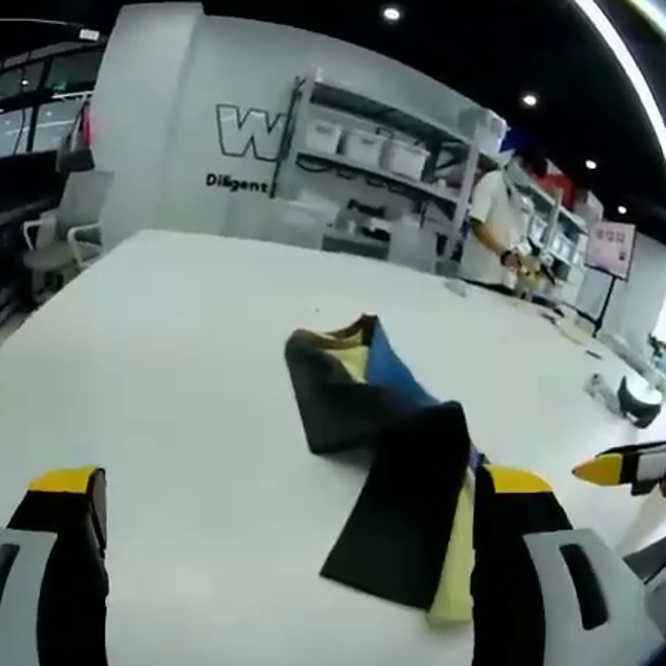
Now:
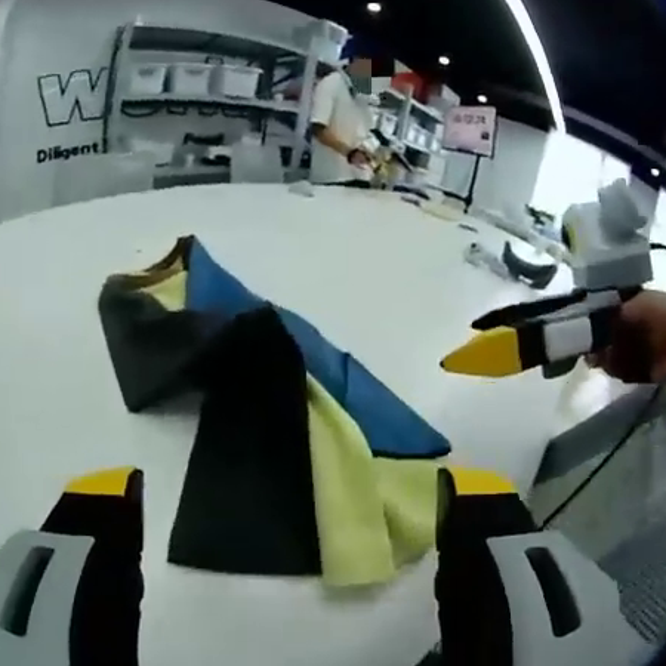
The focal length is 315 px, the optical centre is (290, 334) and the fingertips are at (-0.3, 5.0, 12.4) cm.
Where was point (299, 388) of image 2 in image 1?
[460, 475]
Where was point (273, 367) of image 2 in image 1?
[445, 455]
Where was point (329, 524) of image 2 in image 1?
[448, 575]
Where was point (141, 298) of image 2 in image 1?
[330, 361]
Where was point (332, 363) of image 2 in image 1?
[475, 461]
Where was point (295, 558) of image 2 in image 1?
[418, 594]
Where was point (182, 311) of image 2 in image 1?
[366, 384]
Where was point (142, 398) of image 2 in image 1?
[327, 446]
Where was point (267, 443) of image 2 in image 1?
[417, 506]
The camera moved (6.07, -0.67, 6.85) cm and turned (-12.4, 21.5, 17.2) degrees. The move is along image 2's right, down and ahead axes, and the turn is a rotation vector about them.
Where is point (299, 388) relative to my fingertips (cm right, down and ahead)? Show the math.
Match in image 1: (460, 475)
Lens distortion: too large to triangulate
Estimated depth ≈ 19.2 cm
Right of the camera = (x - centre x) × depth / focal length = (299 - 290) × 19.2 / 315 = 0.5 cm
Down from the camera = (y - centre y) × depth / focal length = (388 - 334) × 19.2 / 315 = 3.3 cm
From the fingertips = (right, down, depth) - fingertips = (0.5, 3.3, 19.2) - (-0.3, 5.0, 12.4) = (0.8, -1.7, 6.8) cm
Between the fingers? no
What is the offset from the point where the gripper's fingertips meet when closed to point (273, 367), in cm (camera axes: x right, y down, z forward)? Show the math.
Match in image 1: (445, 455)
Lens distortion: too large to triangulate
Estimated depth ≈ 20.1 cm
Right of the camera = (x - centre x) × depth / focal length = (273 - 290) × 20.1 / 315 = -1.1 cm
Down from the camera = (y - centre y) × depth / focal length = (367 - 334) × 20.1 / 315 = 2.1 cm
From the fingertips = (right, down, depth) - fingertips = (-1.1, 2.1, 20.1) - (-0.3, 5.0, 12.4) = (-0.8, -2.9, 7.7) cm
Between the fingers? no
